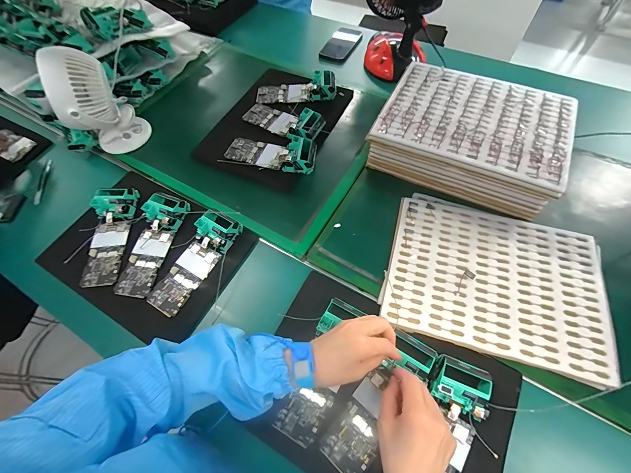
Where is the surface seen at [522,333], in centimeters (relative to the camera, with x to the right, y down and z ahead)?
(29.9, 14.0, 41.8)

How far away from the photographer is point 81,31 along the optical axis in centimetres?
61.2

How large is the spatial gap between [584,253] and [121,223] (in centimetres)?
82.2

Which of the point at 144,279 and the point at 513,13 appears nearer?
the point at 144,279

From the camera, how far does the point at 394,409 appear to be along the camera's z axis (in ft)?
1.146

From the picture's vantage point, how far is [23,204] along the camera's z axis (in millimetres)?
592

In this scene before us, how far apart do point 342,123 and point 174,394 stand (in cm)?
60.2

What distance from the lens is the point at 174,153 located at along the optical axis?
0.703 metres

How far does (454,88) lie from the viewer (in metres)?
0.560

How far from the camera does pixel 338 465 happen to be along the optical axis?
37.2 cm

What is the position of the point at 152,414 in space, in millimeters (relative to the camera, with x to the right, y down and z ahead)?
(-173, 189, 308)

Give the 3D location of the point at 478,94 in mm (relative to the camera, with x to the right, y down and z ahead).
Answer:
(308, -269, 547)

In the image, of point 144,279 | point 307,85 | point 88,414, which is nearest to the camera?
point 88,414

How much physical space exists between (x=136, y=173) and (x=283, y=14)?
0.728 meters

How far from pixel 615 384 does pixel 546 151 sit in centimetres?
34.7

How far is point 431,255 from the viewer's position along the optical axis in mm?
486

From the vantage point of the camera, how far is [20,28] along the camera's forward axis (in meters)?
0.585

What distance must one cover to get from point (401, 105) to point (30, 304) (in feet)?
3.154

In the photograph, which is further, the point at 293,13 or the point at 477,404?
the point at 293,13

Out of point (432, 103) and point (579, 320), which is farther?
point (432, 103)

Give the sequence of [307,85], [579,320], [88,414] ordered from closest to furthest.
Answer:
1. [88,414]
2. [579,320]
3. [307,85]

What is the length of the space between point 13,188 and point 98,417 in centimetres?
62.8

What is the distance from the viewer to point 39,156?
63.1 cm
